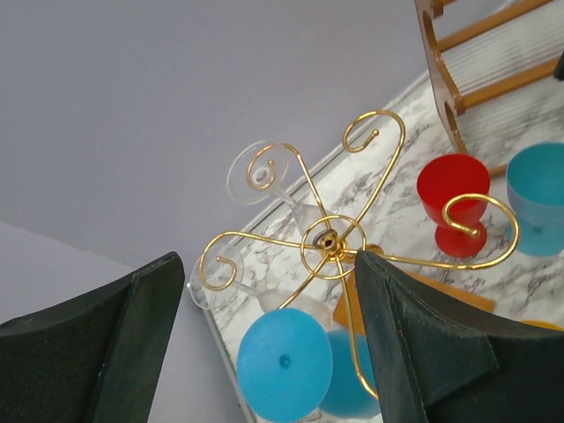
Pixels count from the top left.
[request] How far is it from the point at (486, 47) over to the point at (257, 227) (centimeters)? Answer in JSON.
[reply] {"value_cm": 58.8}
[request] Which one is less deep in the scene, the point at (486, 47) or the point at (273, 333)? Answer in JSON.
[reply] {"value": "point at (273, 333)"}
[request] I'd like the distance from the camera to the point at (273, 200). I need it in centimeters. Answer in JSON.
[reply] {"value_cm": 77.5}
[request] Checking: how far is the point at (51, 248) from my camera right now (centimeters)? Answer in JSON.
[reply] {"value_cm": 55.6}
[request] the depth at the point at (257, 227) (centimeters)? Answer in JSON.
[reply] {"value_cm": 76.9}
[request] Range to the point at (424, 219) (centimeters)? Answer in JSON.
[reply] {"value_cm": 58.9}
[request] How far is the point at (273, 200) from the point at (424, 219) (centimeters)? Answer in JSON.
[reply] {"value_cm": 32.5}
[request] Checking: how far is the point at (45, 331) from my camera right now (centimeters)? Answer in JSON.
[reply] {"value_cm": 6.5}
